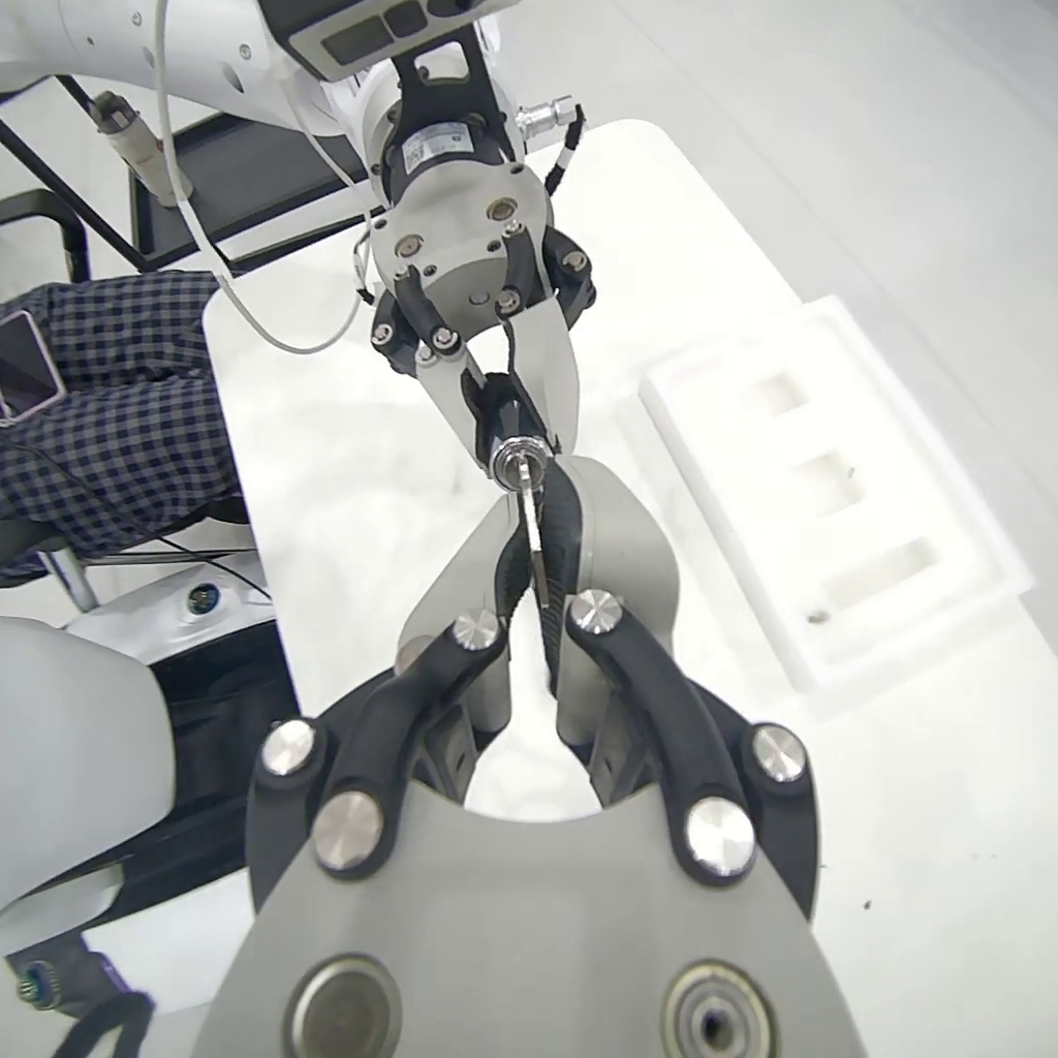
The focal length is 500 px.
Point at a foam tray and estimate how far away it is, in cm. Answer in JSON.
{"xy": [754, 527], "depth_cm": 41.3}
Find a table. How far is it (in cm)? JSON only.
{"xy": [940, 843], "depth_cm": 35.7}
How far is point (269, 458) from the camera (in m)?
0.50
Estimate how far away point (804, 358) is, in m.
0.46
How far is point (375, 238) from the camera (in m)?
0.20
